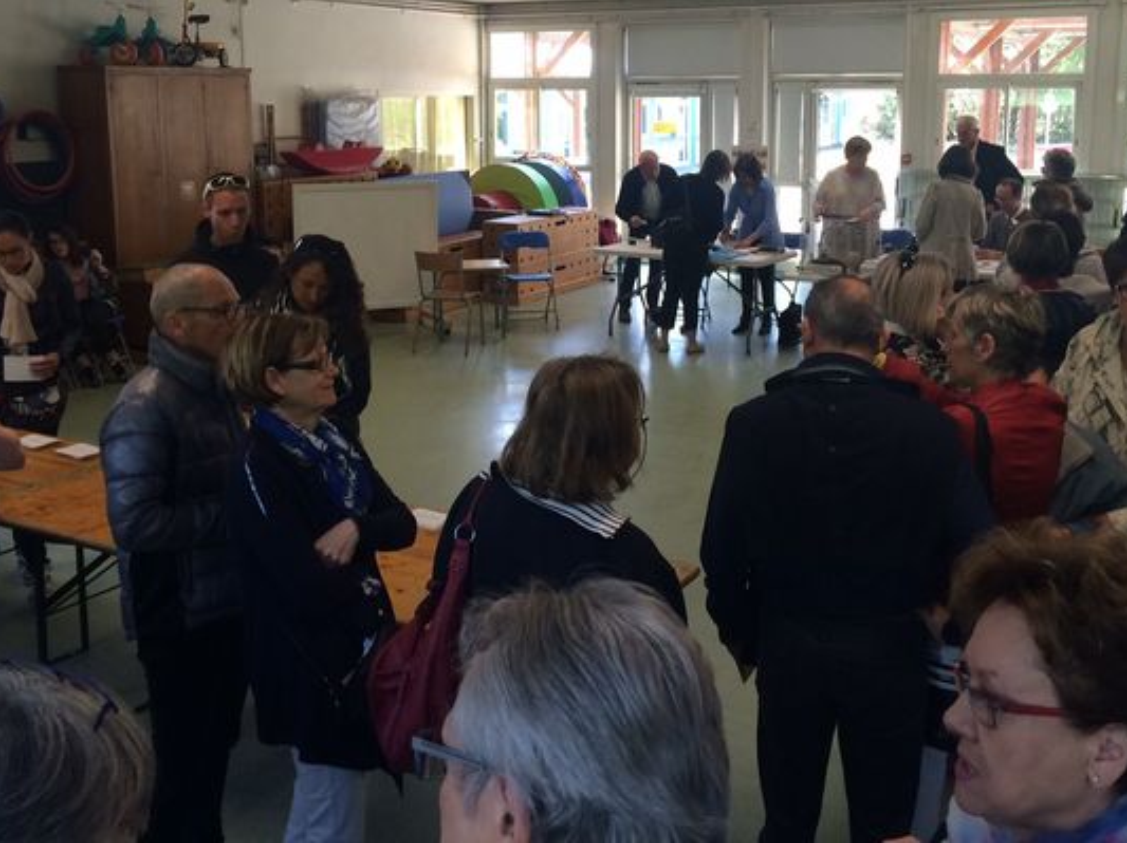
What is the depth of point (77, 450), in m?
4.62
